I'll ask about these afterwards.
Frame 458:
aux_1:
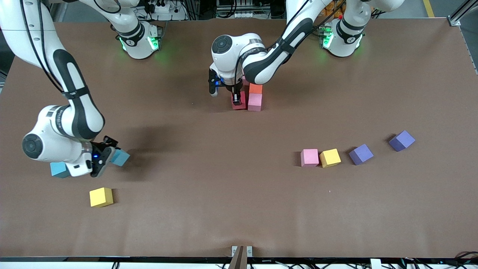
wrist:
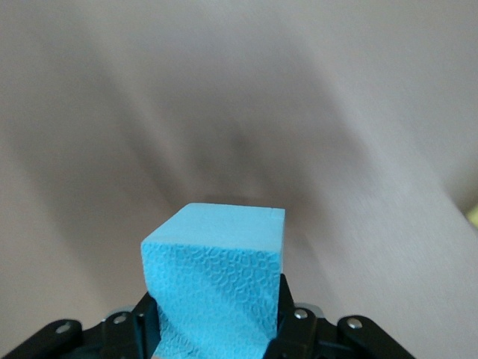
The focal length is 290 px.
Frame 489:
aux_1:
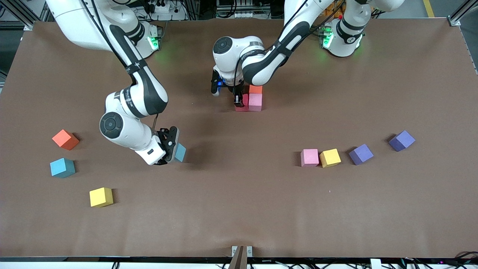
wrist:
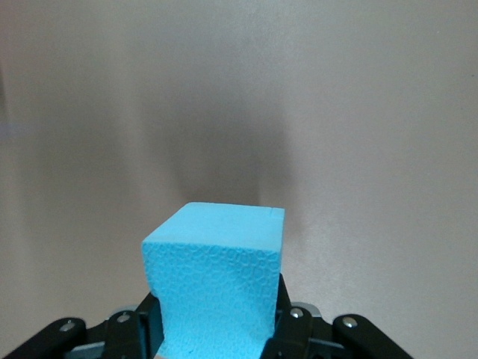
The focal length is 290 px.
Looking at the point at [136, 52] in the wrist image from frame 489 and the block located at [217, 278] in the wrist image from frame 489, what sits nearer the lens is the block located at [217, 278] in the wrist image from frame 489.
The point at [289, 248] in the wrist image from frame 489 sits 25.7 centimetres from the camera.
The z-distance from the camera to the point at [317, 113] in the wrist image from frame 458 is 19.4 centimetres.
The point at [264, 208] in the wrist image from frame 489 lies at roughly 17.3 centimetres from the camera.
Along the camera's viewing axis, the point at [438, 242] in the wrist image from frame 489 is 24.5 centimetres out.
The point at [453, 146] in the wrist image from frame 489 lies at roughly 24.6 centimetres from the camera.
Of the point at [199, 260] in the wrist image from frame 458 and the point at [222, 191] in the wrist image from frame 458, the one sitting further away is the point at [222, 191] in the wrist image from frame 458.
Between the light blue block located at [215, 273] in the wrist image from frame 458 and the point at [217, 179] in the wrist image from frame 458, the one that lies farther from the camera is the point at [217, 179] in the wrist image from frame 458.
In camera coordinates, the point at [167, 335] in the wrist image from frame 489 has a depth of 13.1 centimetres.
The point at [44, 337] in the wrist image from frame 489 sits 10.1 centimetres from the camera.
